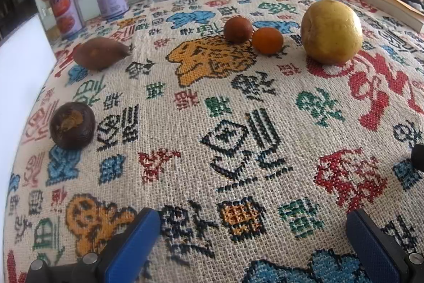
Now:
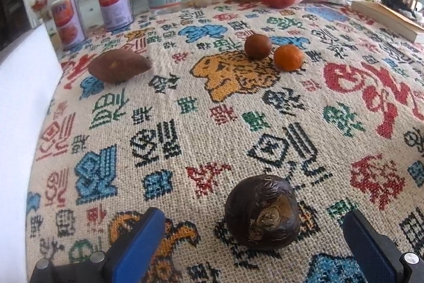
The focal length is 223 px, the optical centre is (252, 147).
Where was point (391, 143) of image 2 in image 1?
[375, 136]
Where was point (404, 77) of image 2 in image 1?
[403, 65]
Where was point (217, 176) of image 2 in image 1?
[165, 163]
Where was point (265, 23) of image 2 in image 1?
[256, 8]
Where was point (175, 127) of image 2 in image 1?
[138, 112]
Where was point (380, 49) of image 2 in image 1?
[379, 36]
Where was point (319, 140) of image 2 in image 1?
[285, 129]
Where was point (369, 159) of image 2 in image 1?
[343, 153]
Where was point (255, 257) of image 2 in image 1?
[187, 253]
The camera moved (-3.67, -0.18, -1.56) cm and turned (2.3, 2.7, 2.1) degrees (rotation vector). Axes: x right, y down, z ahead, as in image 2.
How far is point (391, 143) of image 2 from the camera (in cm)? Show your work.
In image 1: (375, 136)
Lens distortion: too large to triangulate
Depth by eye ≈ 16.5 cm
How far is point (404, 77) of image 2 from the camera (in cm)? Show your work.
In image 1: (403, 65)
Lens distortion: too large to triangulate
Depth by eye ≈ 24.1 cm
